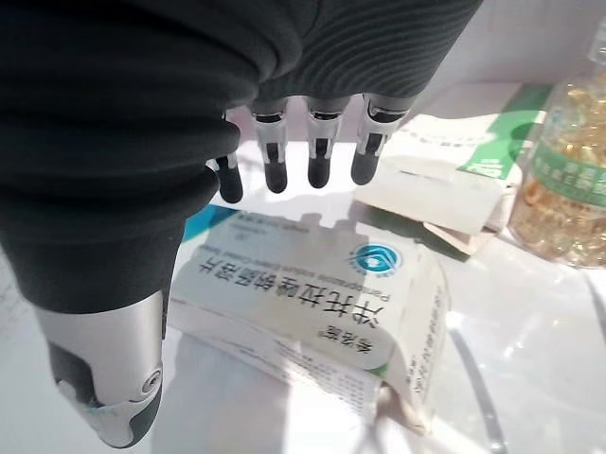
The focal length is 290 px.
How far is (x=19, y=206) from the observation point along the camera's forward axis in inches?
1.51

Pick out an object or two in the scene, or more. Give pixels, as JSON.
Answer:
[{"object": "white medicine box", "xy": [312, 316]}]
